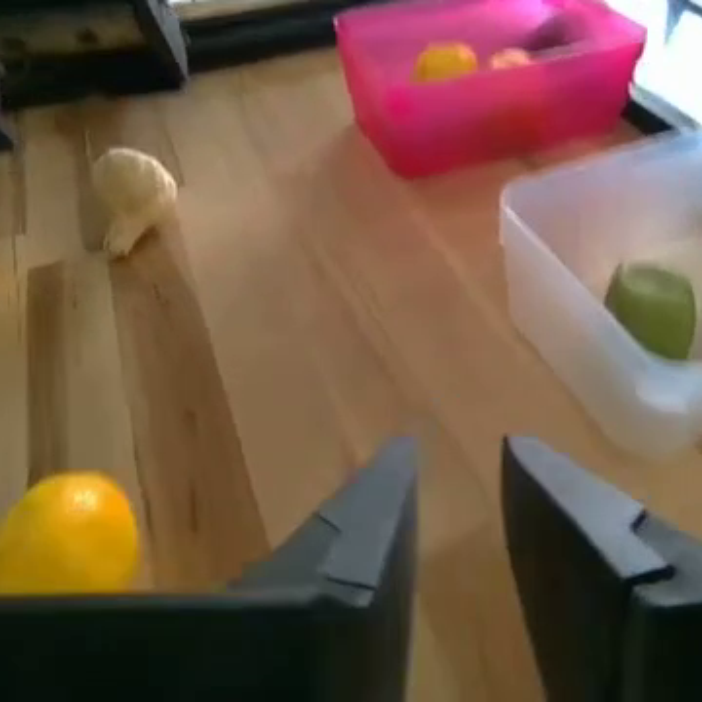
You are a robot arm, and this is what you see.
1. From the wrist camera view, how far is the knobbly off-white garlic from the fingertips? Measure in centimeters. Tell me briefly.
I'd put it at 32cm.
